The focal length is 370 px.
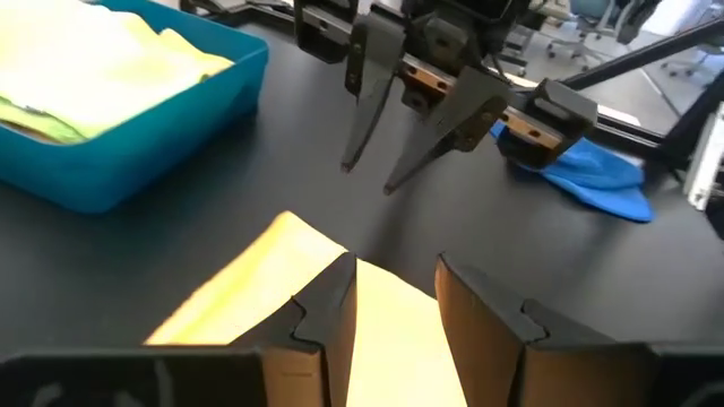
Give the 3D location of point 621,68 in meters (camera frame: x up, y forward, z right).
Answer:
(0.194, 0.505, 0.357)

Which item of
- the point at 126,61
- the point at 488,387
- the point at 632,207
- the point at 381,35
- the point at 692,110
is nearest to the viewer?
the point at 488,387

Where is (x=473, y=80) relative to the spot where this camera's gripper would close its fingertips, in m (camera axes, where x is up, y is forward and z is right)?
(0.085, 0.081, 0.046)

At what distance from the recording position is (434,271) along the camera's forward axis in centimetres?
29.3

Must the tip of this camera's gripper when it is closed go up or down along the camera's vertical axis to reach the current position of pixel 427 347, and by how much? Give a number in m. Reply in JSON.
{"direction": "down", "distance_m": 0.070}

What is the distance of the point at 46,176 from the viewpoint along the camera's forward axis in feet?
0.803

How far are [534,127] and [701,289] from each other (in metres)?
0.285

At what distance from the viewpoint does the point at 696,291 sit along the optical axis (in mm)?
339

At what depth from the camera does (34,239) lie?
241mm

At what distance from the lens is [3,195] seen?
262 mm

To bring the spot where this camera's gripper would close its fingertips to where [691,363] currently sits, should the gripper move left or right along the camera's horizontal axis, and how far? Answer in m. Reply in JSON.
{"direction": "right", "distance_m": 0.022}

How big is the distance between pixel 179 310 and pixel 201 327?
2.8cm

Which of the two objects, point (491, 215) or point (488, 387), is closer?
point (488, 387)

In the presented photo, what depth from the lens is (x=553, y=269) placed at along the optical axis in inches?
12.68

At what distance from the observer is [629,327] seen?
0.955 feet

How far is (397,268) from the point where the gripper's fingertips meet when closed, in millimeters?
180

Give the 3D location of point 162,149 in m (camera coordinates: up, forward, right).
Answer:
(0.047, 0.294, -0.164)

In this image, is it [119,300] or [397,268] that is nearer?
[119,300]

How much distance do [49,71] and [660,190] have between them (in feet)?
2.228

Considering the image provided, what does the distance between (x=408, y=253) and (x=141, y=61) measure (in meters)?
0.301

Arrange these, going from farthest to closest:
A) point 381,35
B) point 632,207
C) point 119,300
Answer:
point 632,207
point 119,300
point 381,35

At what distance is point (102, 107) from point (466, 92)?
27.2 cm

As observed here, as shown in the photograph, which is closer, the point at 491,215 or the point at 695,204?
the point at 491,215

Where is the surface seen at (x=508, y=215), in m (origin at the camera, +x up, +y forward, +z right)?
(-0.008, 0.367, 0.144)

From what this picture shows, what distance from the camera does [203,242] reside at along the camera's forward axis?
0.878 feet

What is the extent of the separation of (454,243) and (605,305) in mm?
134

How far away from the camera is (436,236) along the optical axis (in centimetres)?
32.2
